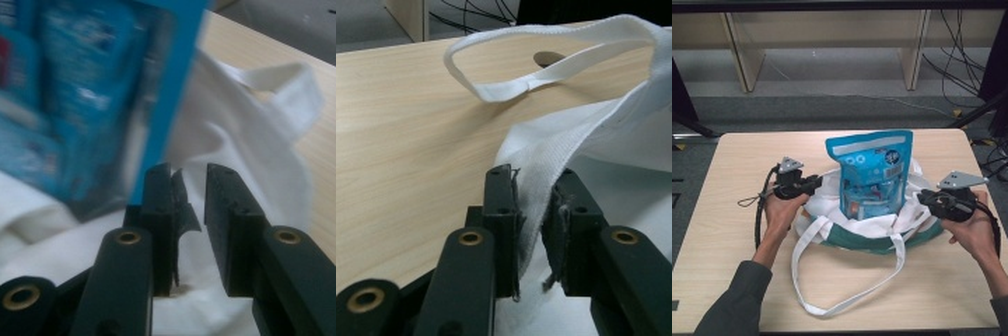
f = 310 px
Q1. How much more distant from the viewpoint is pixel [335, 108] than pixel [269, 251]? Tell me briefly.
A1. Roughly 0.261 m.

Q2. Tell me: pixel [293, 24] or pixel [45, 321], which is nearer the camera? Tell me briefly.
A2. Pixel [45, 321] is closest.

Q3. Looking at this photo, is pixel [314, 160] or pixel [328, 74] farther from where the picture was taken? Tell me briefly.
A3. I'd go with pixel [328, 74].

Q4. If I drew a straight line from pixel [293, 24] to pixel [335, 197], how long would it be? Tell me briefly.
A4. I get 1.822 m.

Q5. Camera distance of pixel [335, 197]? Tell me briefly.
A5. Depth: 0.257 m.

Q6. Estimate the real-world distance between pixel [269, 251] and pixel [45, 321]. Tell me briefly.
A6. Roughly 0.046 m in a straight line.

